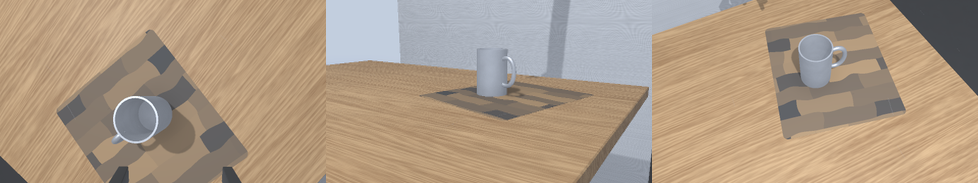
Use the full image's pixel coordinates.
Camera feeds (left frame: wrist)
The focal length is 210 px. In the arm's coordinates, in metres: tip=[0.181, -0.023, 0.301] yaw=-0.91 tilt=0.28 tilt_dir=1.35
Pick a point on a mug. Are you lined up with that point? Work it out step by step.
Mug: pixel (141, 118)
Going straight down, the gripper lands at: (204, 117)
Error right in the image ~ -0.128 m
Error up in the image ~ -0.005 m
Image right, in the arm's axes = (cos(yaw), sin(yaw)) = (cos(-0.91), sin(-0.91)) = (0.614, -0.790)
Image up, in the arm's axes = (-sin(yaw), cos(yaw)) = (0.790, 0.614)
Move = error right * image right + error up * image up = -0.128 * (0.614, -0.790) + (-0.005) * (0.790, 0.614) = (-0.083, 0.098) m
Target = tip + move = (0.181, -0.023) + (-0.083, 0.098) = (0.098, 0.075) m
Length of the move = sqrt((-0.083)**2 + 0.098**2) = 0.128 m
Lined up (within 0.02 m)? 0.128 >= 0.02, so no
